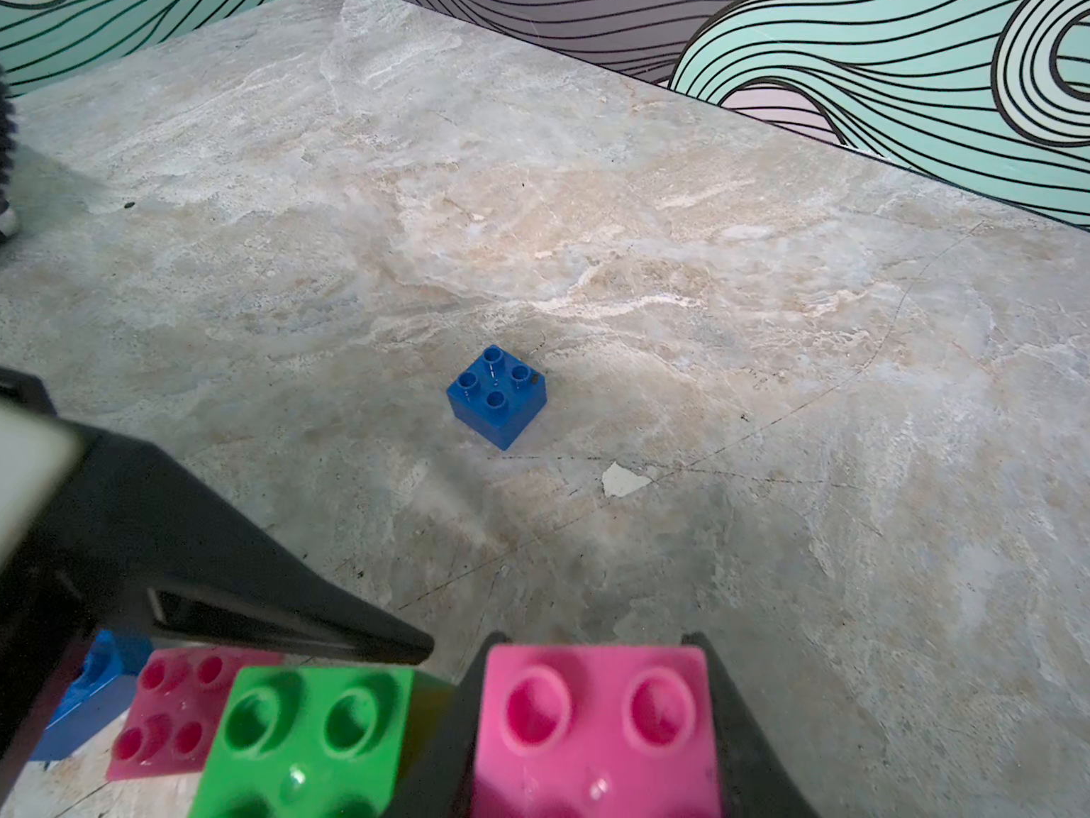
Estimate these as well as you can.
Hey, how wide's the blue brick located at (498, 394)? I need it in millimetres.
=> I'd estimate 35 millimetres.
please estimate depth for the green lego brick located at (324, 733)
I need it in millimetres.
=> That's 77 millimetres.
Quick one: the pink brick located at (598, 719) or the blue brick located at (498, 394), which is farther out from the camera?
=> The blue brick is further away.
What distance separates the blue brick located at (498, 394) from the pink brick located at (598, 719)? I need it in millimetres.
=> Estimated: 155 millimetres.
